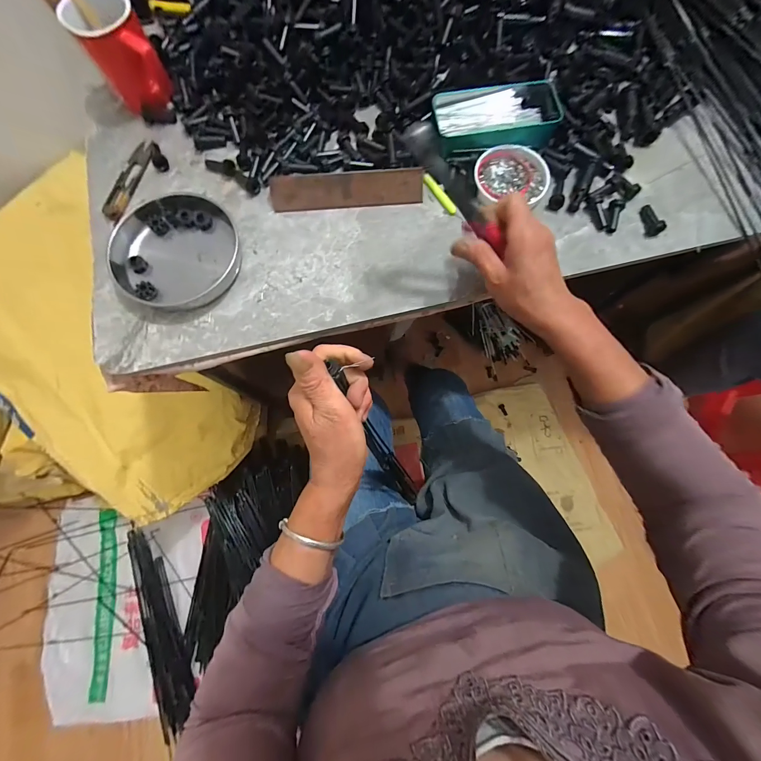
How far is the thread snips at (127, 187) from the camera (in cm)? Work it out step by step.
Edges: (149, 141), (108, 220)
Real size ≈ 11.2 cm
Size in the image = √((149 − 108)² + (220 − 141)²) = 89 px
Focal length ≈ 330 px
Depth = focal length × real size ÷ size in the image = 330 × 11.2 ÷ 89 = 41.5 cm
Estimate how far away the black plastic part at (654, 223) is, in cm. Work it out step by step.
Edges: (640, 208), (662, 232)
Real size ≈ 3.9 cm
Size in the image = √((662 − 640)² + (232 − 208)²) = 33 px
Depth = focal length × real size ÷ size in the image = 330 × 3.9 ÷ 33 = 39.0 cm
